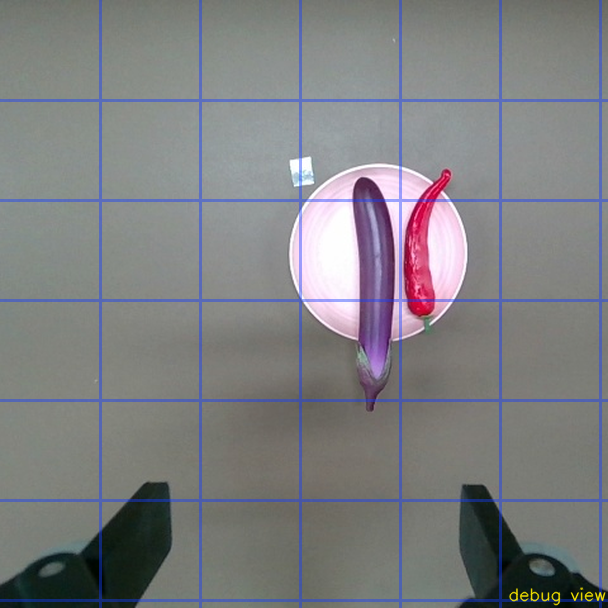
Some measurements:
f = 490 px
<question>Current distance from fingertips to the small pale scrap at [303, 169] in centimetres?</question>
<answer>44.9</answer>
